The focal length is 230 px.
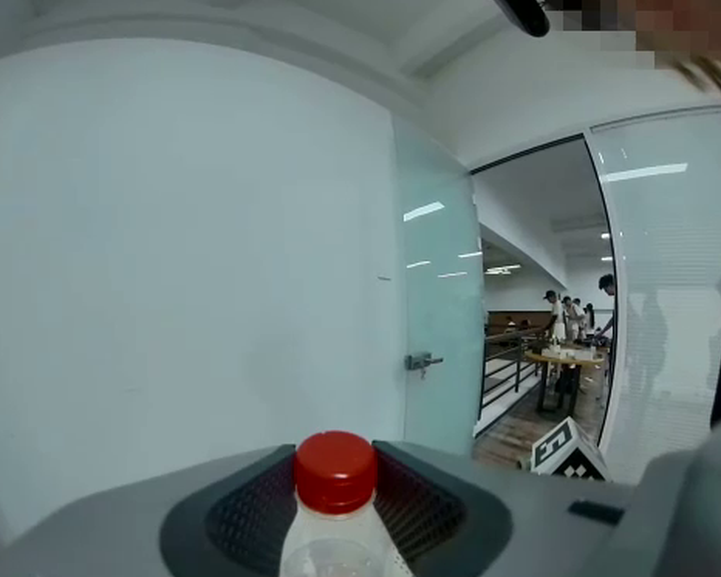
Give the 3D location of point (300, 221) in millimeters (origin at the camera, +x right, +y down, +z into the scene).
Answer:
(-232, -270, 915)

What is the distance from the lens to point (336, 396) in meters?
0.922

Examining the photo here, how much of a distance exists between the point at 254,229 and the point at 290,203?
0.188 m

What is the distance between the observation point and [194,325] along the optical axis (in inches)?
24.90

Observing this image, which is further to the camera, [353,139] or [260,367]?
[353,139]

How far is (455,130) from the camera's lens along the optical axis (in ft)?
6.013

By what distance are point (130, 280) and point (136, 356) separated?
0.776ft

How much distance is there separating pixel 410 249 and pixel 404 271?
0.115 m

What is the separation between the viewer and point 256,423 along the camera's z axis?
0.701m

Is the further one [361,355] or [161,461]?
[361,355]

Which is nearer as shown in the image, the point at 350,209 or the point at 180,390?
the point at 180,390

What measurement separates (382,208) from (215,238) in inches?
31.92

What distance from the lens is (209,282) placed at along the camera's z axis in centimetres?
68.1

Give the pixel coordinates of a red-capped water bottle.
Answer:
[334, 573]

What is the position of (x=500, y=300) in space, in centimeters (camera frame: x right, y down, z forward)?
(416.1, 26.2, 654.1)

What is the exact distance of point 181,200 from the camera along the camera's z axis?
64.5 centimetres

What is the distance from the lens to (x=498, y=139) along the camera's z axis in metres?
1.571

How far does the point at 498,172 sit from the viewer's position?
2.573 m
